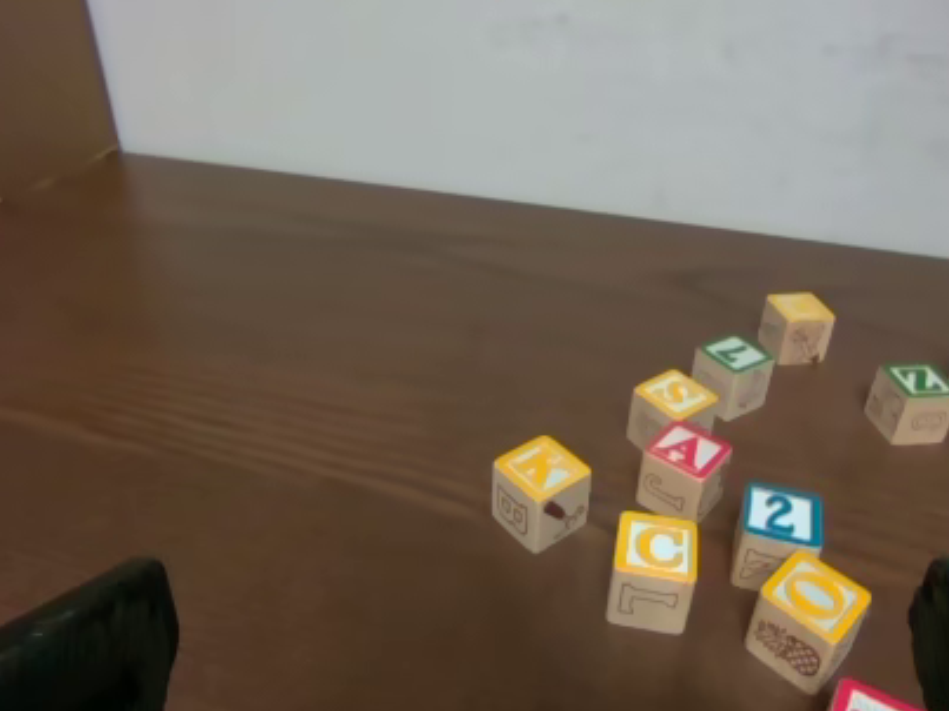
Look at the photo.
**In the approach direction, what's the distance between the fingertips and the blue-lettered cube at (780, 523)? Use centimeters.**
15.9

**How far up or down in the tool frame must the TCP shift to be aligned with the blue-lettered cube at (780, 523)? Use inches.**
down 4.8

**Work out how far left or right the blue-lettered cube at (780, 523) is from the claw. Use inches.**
right 3.7

